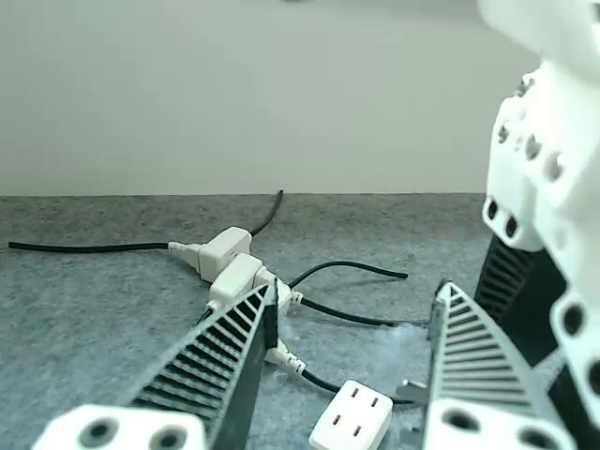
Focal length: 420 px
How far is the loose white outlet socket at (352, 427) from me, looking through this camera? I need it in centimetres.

About 22.0 cm from the camera.

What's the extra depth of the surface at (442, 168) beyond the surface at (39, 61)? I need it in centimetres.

Close to 16.2 cm.

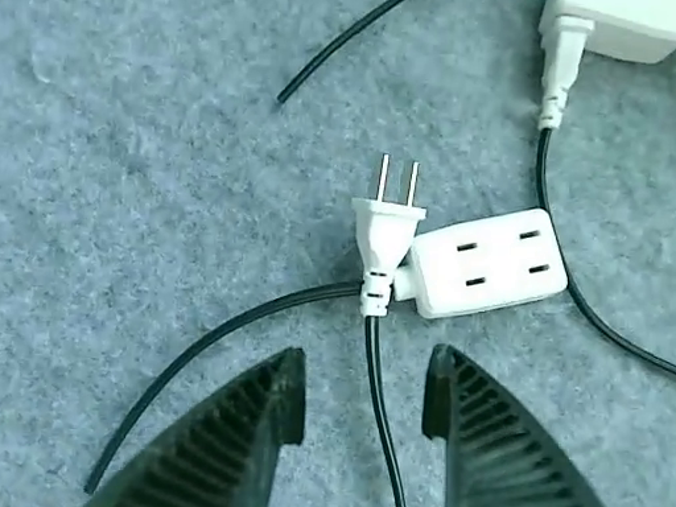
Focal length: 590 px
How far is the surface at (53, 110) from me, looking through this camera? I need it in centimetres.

About 21.7 cm from the camera.

